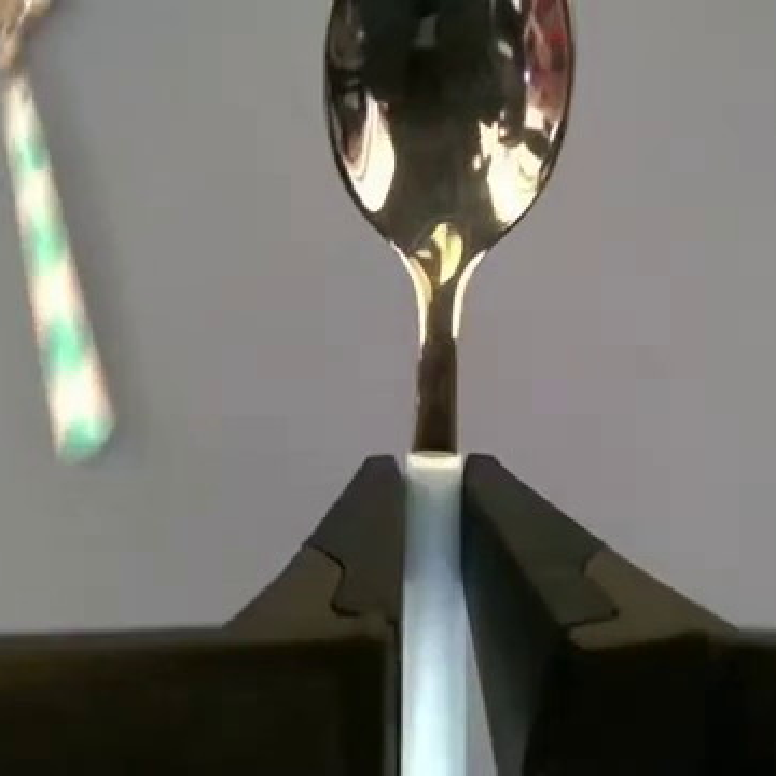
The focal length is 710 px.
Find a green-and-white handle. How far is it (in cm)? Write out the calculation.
Location: (70, 363)
Edges: (23, 74), (88, 454)
Size in the image = sqrt((88 - 23)^2 + (454 - 74)^2) = 386 px
Physical size: about 12.1 cm
Distance = focal length * physical size / size in the image = 710 * 12.1 / 386 = 22.3 cm
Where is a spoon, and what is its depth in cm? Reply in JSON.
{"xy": [449, 67], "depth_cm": 10.4}
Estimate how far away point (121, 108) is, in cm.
21.9
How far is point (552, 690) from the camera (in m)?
0.07
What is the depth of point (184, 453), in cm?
20.5
